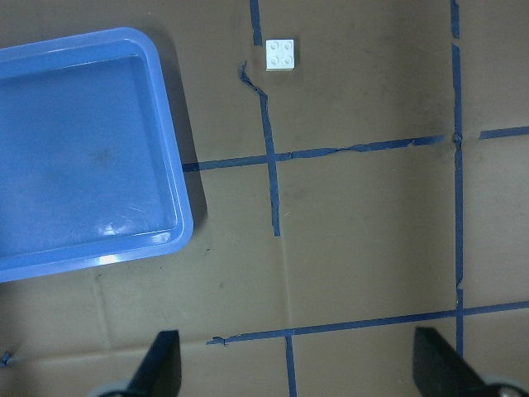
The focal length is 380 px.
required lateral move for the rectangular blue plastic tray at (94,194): Left
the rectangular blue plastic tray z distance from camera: 484 millimetres
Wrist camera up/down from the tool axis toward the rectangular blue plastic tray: Up
